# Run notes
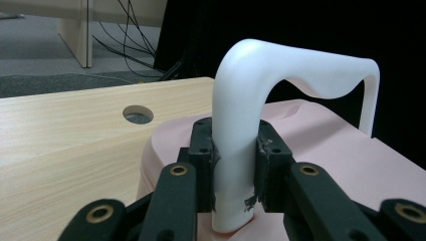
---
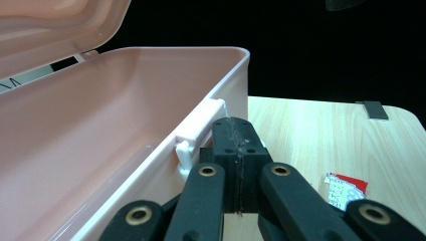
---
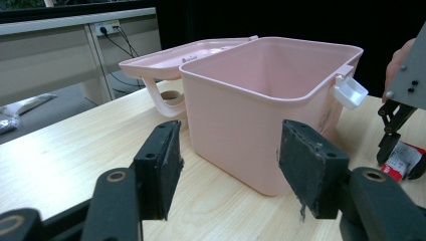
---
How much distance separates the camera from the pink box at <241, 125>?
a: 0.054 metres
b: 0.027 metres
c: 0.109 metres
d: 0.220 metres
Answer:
d: 0.220 metres
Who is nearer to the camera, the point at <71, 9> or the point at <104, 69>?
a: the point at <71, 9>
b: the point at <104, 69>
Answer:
a: the point at <71, 9>
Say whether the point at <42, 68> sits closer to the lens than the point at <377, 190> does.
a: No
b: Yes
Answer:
a: No
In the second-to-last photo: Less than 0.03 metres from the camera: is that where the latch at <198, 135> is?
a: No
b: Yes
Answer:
a: No
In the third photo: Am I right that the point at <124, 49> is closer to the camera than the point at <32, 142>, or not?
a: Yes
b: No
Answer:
b: No
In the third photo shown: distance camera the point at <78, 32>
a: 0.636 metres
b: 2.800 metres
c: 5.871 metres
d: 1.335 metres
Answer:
d: 1.335 metres
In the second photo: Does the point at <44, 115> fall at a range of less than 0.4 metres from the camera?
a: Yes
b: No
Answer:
a: Yes
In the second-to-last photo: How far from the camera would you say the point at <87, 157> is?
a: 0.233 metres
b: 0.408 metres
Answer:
a: 0.233 metres
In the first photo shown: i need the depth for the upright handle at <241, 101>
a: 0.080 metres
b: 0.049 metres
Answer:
a: 0.080 metres
